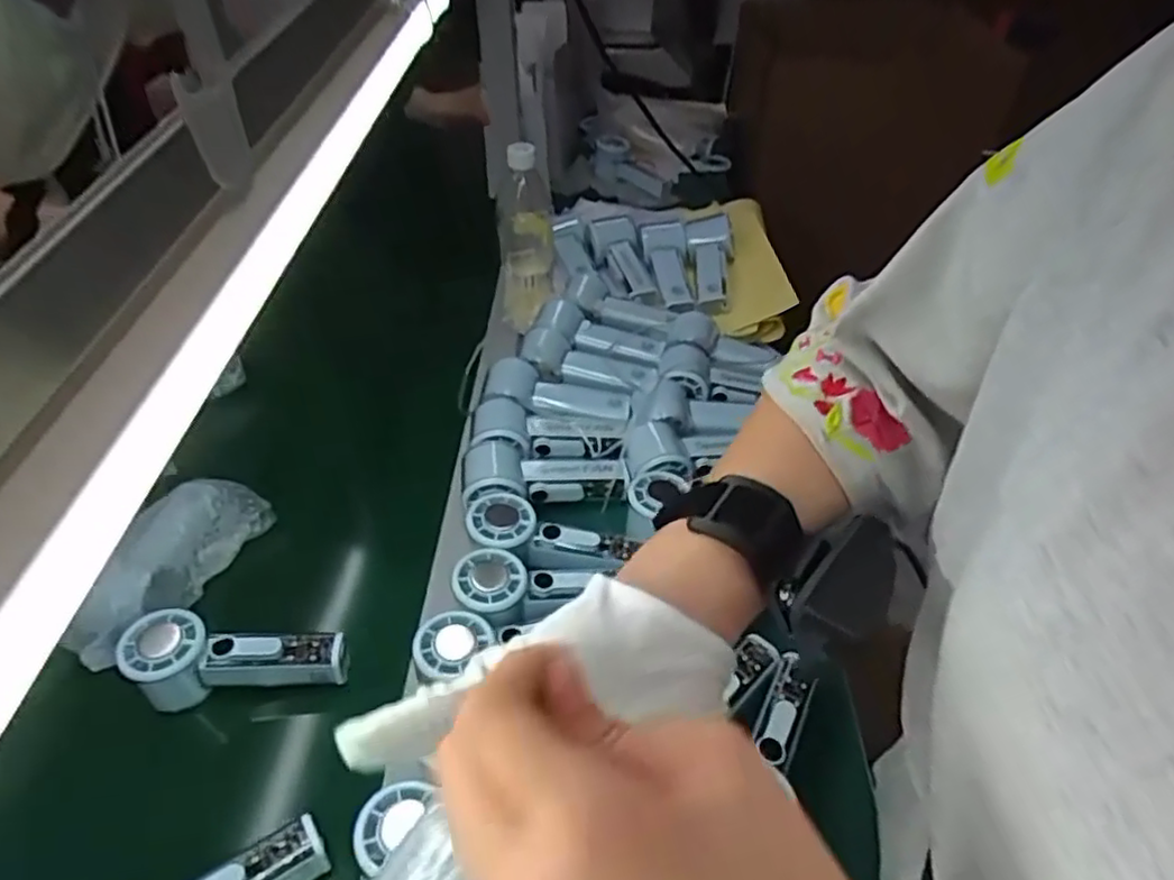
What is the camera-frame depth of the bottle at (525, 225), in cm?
84.4
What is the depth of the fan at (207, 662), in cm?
54.5
